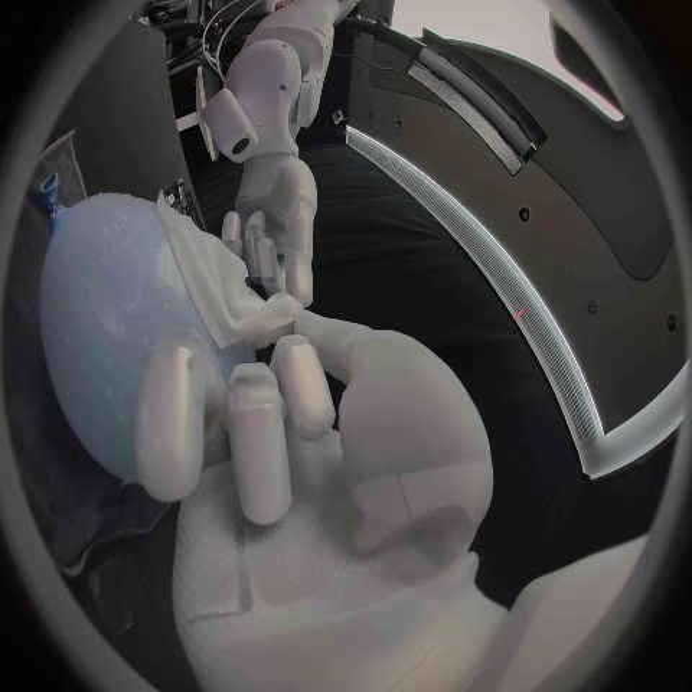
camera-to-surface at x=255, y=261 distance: 17 centimetres
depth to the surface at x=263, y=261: 17 centimetres
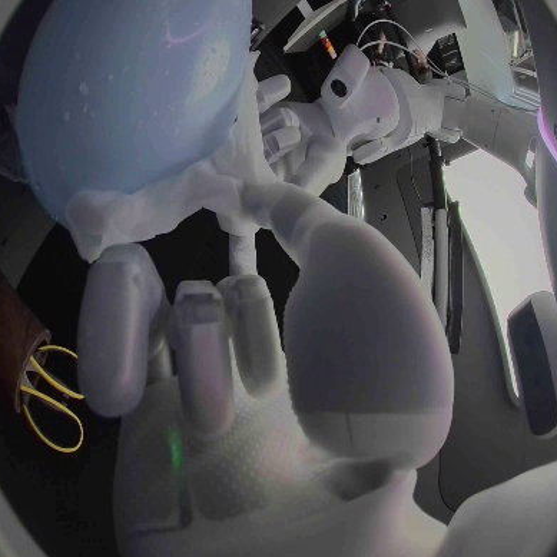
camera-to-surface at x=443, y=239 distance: 46 centimetres
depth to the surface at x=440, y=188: 47 centimetres
